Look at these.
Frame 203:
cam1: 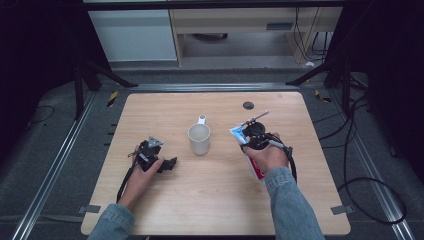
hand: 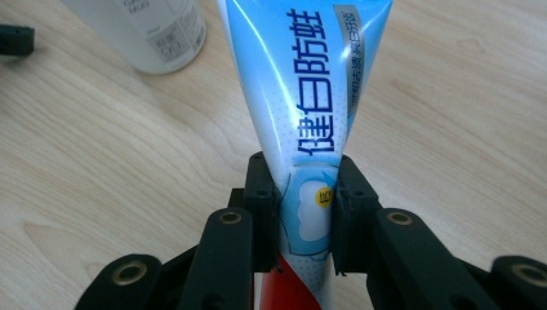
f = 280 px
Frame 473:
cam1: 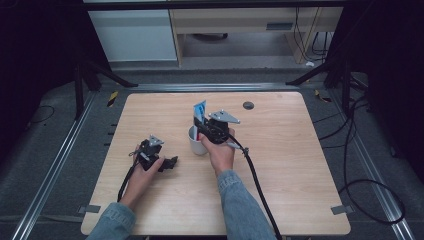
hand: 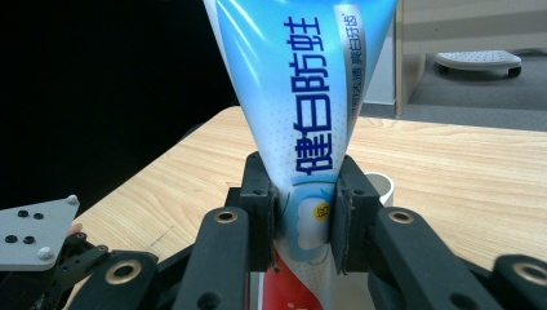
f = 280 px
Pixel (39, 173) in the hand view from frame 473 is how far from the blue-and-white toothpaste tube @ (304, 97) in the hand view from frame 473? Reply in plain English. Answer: The vector from the blue-and-white toothpaste tube @ (304, 97) in the hand view from frame 473 to pixel (39, 173) in the hand view from frame 473 has a length of 132.0 cm.
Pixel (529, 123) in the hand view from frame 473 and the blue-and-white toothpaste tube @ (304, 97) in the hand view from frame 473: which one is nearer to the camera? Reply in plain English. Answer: Depth-wise, of pixel (529, 123) in the hand view from frame 473 and the blue-and-white toothpaste tube @ (304, 97) in the hand view from frame 473, the nearer is the blue-and-white toothpaste tube @ (304, 97) in the hand view from frame 473.
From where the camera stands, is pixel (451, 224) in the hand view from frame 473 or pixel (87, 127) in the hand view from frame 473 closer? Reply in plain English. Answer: In the comparison between pixel (451, 224) in the hand view from frame 473 and pixel (87, 127) in the hand view from frame 473, the closer to the camera is pixel (451, 224) in the hand view from frame 473.
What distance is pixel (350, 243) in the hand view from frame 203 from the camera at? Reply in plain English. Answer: The camera is separated from pixel (350, 243) in the hand view from frame 203 by 7.7 cm.
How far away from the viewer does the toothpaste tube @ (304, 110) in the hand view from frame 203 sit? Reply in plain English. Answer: The depth of the toothpaste tube @ (304, 110) in the hand view from frame 203 is 7.7 cm.
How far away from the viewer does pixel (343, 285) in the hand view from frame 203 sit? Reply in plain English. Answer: Seen from the camera, pixel (343, 285) in the hand view from frame 203 lies at a depth of 18.2 cm.
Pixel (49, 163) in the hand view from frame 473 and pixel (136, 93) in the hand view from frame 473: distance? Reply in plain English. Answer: Straight-line distance, pixel (49, 163) in the hand view from frame 473 to pixel (136, 93) in the hand view from frame 473: 45.4 cm.
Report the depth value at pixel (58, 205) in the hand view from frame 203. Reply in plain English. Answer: The camera depth at pixel (58, 205) in the hand view from frame 203 is 20.0 cm.
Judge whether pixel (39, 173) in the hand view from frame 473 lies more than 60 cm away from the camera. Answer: Yes
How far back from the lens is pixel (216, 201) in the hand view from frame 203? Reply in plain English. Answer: The camera depth at pixel (216, 201) in the hand view from frame 203 is 19.6 cm.
